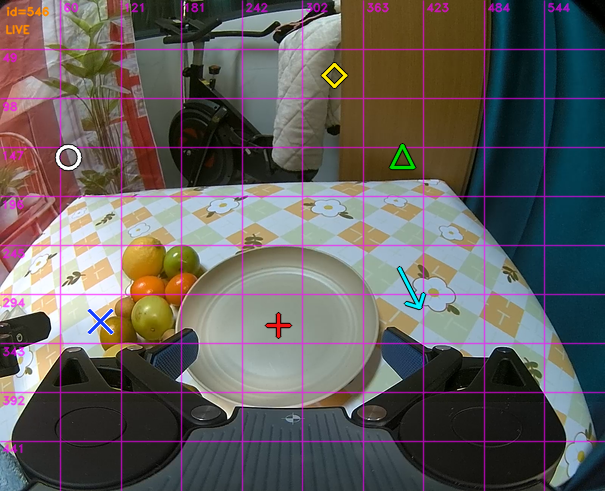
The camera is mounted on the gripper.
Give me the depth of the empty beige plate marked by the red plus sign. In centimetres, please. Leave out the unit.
28.2
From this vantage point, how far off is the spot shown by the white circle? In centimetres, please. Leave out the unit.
74.2
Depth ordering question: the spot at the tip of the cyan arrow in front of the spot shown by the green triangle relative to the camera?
yes
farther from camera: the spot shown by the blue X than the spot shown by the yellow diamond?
no
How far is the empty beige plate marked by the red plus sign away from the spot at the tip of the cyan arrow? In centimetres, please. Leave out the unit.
15.8
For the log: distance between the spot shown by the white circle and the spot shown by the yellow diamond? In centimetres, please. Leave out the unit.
95.6
